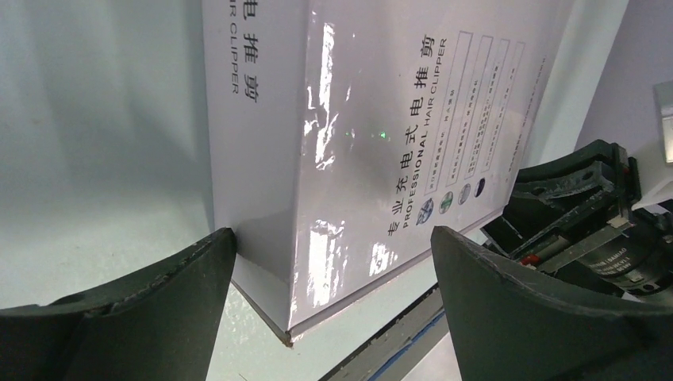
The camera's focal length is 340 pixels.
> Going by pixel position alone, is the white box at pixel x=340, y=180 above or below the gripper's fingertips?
above
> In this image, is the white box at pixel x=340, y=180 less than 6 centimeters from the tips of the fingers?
yes
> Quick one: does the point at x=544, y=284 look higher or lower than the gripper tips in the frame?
lower
